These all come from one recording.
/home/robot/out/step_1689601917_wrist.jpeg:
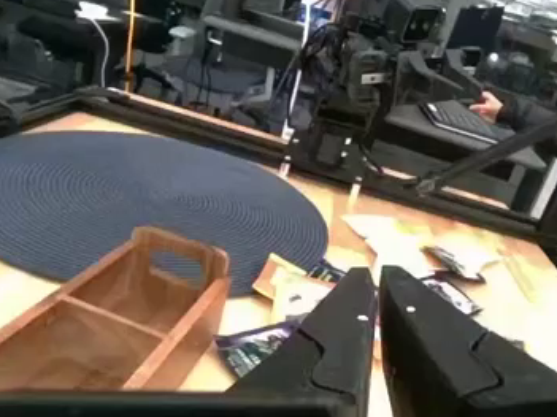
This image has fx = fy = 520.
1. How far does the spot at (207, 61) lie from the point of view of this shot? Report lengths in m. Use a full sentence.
From where the picture was taken, the spot at (207, 61) is about 1.210 m away.
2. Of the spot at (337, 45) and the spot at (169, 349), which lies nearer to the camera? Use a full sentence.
Between the spot at (337, 45) and the spot at (169, 349), the one more in the foreground is the spot at (169, 349).
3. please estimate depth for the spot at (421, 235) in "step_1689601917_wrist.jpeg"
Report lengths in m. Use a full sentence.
The camera sees the spot at (421, 235) in "step_1689601917_wrist.jpeg" at a depth of 0.659 m.
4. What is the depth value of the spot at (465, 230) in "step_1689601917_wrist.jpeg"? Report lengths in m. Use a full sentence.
The camera sees the spot at (465, 230) in "step_1689601917_wrist.jpeg" at a depth of 0.721 m.
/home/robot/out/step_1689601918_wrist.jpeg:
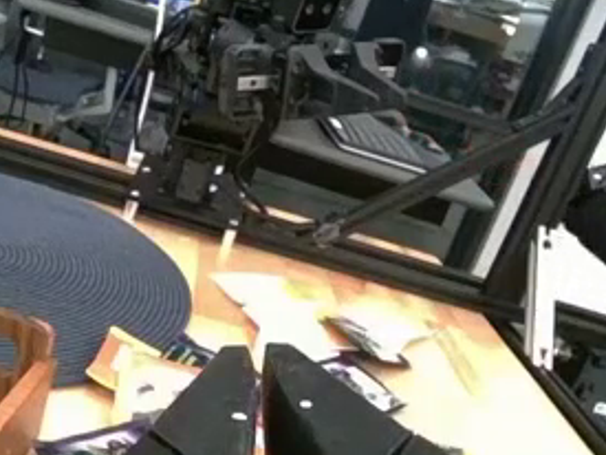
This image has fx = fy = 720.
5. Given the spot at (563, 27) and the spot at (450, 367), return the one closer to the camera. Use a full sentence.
Of the spot at (563, 27) and the spot at (450, 367), the one in front from the camera's view is the spot at (450, 367).
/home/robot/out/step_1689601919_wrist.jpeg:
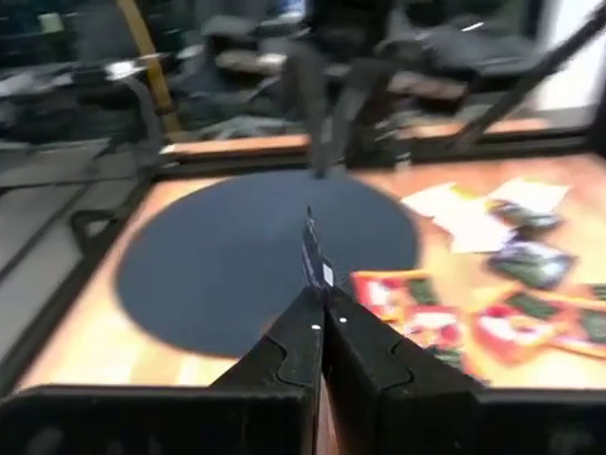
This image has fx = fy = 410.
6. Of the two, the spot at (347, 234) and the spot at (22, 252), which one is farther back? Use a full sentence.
From the camera's viewpoint, the farther of the spot at (347, 234) and the spot at (22, 252) is the spot at (22, 252).
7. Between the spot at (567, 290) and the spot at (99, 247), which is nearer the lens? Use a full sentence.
Of the spot at (99, 247) and the spot at (567, 290), the camera is closer to the spot at (567, 290).
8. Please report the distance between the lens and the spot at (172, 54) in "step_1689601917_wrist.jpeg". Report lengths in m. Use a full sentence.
The distance from the camera to the spot at (172, 54) in "step_1689601917_wrist.jpeg" is 3.144 m.
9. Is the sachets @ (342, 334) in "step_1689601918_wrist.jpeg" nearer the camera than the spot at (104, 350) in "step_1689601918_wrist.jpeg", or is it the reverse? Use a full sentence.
Between the sachets @ (342, 334) in "step_1689601918_wrist.jpeg" and the spot at (104, 350) in "step_1689601918_wrist.jpeg", the one closer to the camera is the spot at (104, 350) in "step_1689601918_wrist.jpeg".
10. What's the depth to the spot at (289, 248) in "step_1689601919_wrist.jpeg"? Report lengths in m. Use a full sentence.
The scene depth at the spot at (289, 248) in "step_1689601919_wrist.jpeg" is 0.501 m.
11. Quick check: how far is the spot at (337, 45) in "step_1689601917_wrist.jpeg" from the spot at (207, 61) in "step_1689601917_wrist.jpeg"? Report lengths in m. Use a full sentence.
The spot at (207, 61) in "step_1689601917_wrist.jpeg" lies at a distance from the spot at (337, 45) in "step_1689601917_wrist.jpeg" of about 0.614 m.
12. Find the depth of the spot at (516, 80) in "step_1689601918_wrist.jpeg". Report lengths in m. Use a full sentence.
Along the camera's viewing axis, the spot at (516, 80) in "step_1689601918_wrist.jpeg" is 3.874 m out.
